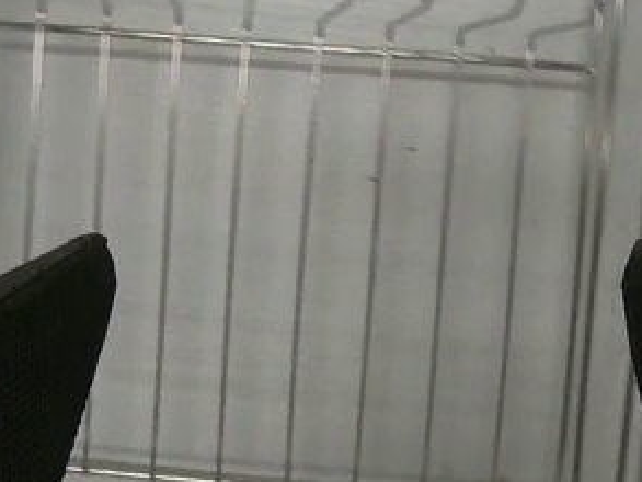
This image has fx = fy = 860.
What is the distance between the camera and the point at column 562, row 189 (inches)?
14.8
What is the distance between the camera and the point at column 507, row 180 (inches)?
14.9
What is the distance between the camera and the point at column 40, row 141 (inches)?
16.0
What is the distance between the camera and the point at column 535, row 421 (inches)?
15.5
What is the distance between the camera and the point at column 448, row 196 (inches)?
15.1
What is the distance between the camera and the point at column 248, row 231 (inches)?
15.7
